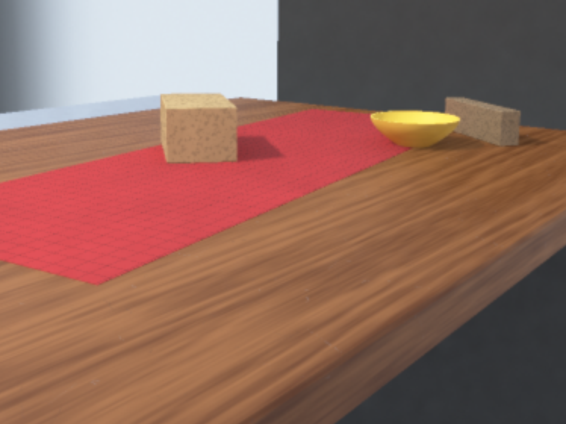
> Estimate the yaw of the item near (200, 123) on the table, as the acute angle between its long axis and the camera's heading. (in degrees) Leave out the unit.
12
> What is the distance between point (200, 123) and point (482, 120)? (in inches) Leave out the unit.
13.2
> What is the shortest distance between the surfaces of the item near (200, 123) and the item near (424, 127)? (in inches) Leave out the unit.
6.2
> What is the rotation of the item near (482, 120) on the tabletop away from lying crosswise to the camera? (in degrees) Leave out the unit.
74
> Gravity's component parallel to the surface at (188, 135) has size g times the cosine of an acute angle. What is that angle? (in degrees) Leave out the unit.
0
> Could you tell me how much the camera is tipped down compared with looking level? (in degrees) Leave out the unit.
15
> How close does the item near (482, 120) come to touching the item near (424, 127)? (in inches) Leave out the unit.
1.5
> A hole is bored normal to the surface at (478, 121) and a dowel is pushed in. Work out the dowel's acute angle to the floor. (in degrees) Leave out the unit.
0
